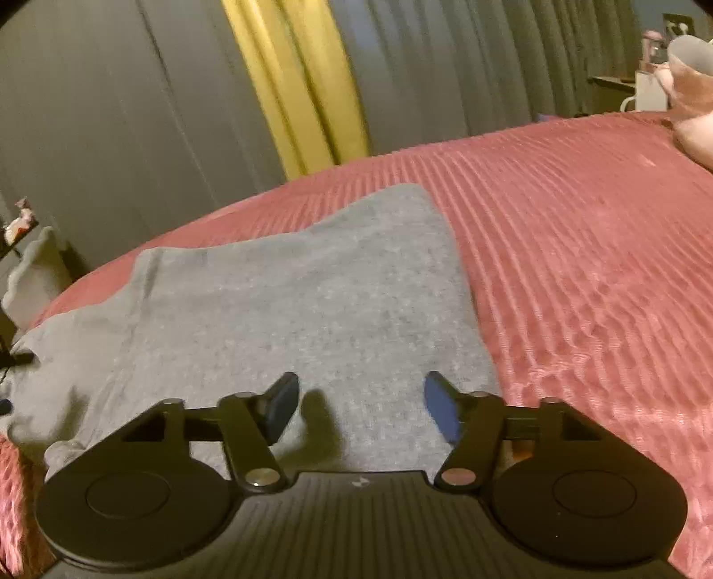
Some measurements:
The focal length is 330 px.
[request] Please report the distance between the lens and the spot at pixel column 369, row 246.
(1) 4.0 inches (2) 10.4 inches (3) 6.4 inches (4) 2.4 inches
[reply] (2) 10.4 inches
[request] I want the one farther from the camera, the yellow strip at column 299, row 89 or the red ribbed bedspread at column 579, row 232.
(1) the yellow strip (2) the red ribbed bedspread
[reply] (1) the yellow strip
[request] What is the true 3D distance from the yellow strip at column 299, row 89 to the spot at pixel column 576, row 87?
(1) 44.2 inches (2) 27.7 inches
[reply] (1) 44.2 inches
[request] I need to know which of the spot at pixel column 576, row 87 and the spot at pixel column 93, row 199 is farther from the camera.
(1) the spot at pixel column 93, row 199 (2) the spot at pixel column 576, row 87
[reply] (1) the spot at pixel column 93, row 199
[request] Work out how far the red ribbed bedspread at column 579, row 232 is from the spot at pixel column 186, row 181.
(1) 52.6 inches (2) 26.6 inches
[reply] (1) 52.6 inches
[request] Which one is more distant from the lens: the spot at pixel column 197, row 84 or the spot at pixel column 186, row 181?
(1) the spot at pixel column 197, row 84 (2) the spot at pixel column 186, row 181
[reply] (2) the spot at pixel column 186, row 181
